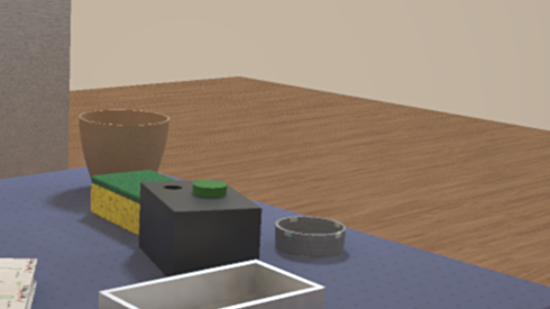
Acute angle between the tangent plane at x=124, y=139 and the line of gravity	7°
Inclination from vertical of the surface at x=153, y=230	0°
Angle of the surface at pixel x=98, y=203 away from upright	0°
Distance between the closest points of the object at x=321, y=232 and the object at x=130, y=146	167 millimeters
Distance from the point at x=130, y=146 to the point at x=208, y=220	232 millimeters
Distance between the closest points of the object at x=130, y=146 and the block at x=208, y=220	141 millimeters
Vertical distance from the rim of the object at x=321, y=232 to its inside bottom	13 millimeters
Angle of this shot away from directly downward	78°
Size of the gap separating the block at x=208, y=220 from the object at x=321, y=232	40 millimeters
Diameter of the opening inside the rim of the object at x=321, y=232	51 millimeters
